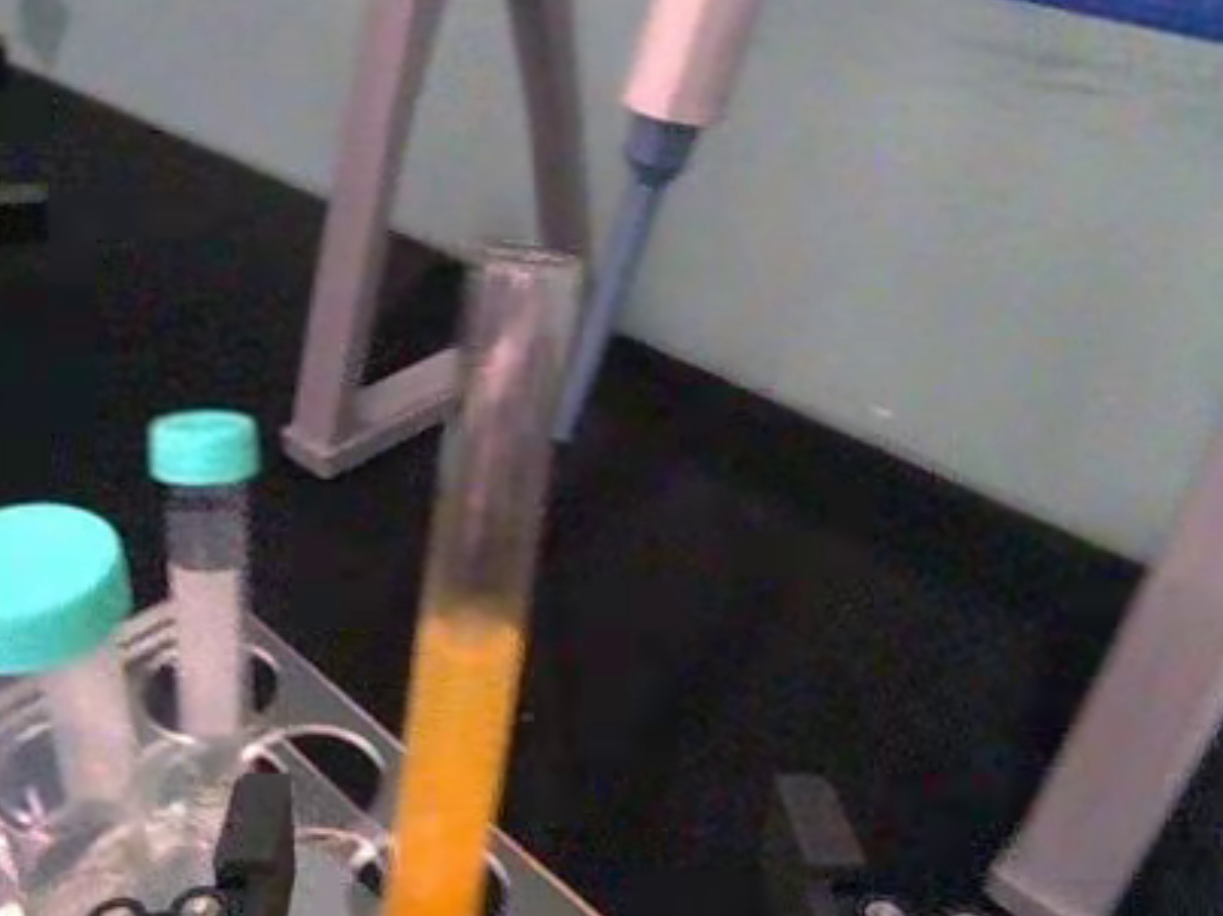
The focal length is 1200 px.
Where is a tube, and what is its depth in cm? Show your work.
Position in the image: (465, 708)
Edges: (410, 652), (521, 669)
Size in the image = sqrt((521 - 410)**2 + (669 - 652)**2) = 112 px
Real size ~ 2.0 cm
Depth = focal length * real size / size in the image = 1200 * 2.0 / 112 = 21.4 cm
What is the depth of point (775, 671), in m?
0.370
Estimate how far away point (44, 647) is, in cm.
20.2
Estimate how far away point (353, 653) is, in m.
0.367
